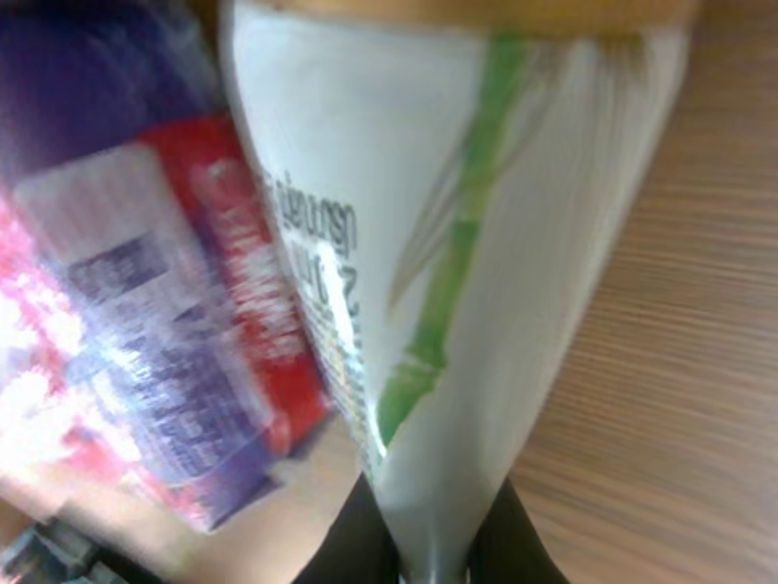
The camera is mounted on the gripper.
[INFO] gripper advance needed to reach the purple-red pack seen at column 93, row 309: 1.8 cm
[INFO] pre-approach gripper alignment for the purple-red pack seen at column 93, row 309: 6.5 cm to the left; 2.6 cm up
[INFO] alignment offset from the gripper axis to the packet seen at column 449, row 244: 0.3 cm to the right; 4.4 cm up
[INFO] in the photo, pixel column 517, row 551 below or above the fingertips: below
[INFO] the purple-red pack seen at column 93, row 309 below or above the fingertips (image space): above
